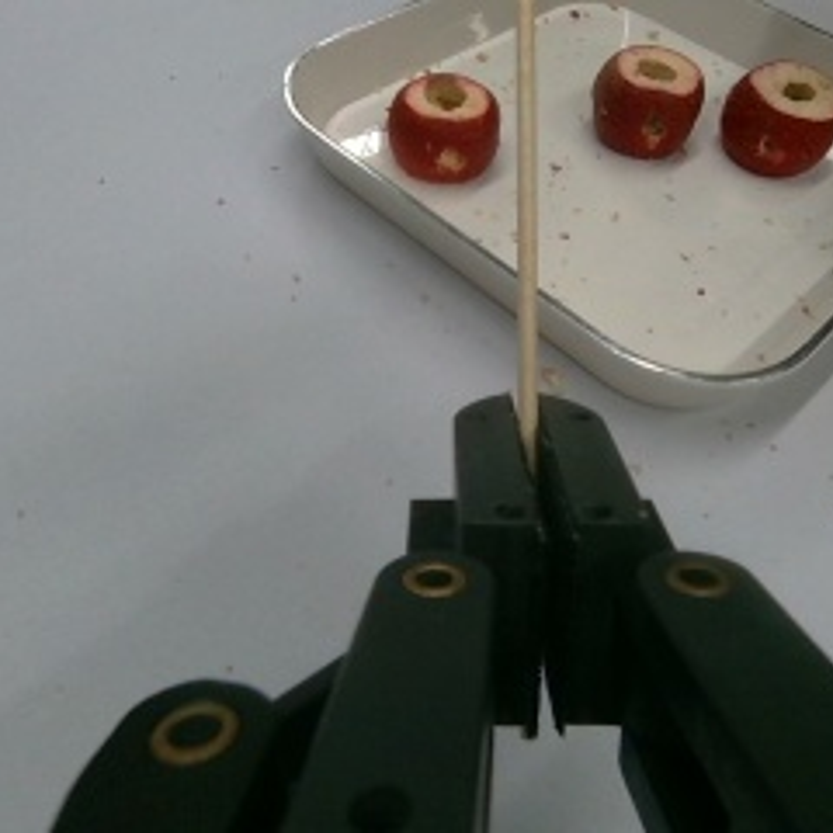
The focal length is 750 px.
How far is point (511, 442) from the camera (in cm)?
9.1
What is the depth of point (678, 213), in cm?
19.7
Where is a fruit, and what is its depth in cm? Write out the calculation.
Location: (442, 126)
Opposite edges: (386, 128), (498, 128)
Apparent size = 498 - 386 = 112 px
Actual size ≈ 2.8 cm
Depth = focal length * actual size / apparent size = 750 * 2.8 / 112 = 18.8 cm
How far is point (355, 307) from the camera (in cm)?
17.4
